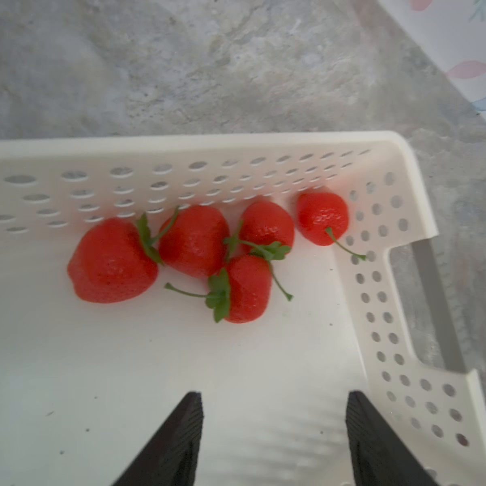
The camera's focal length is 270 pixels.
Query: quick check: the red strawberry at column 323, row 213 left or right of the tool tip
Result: The answer is right.
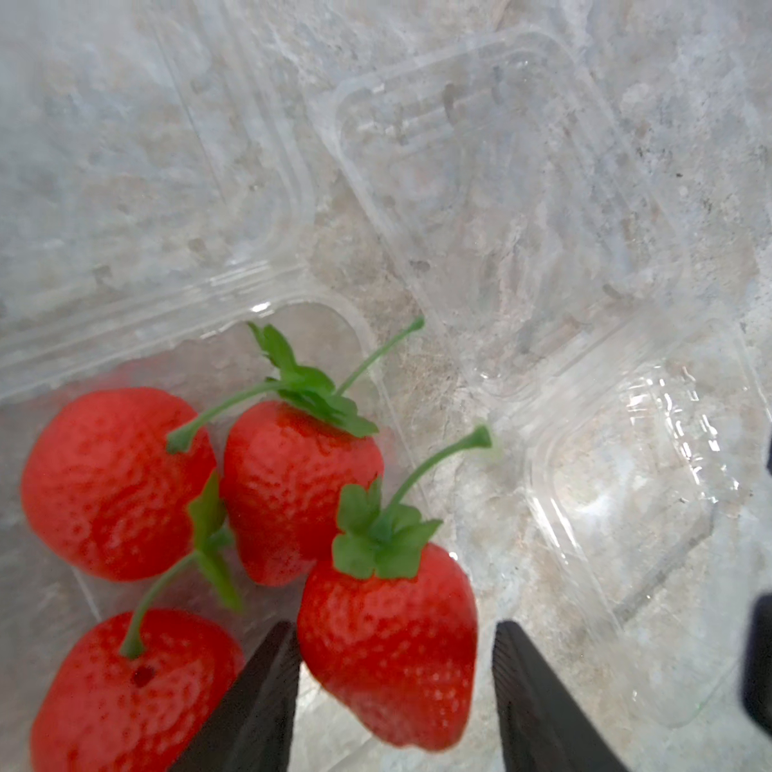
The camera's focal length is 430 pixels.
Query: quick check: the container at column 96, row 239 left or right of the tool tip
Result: The answer is left.
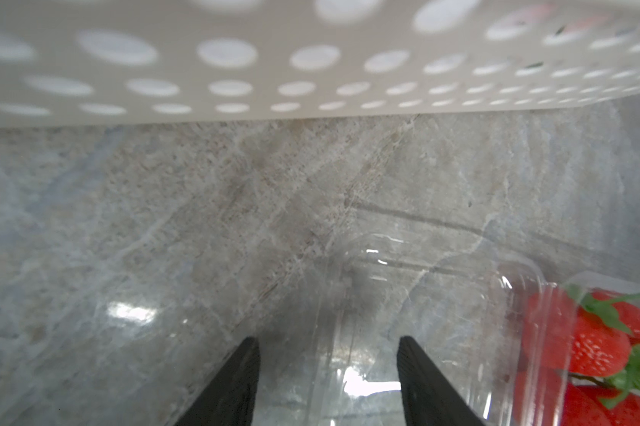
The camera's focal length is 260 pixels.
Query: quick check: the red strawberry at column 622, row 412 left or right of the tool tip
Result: The answer is right.
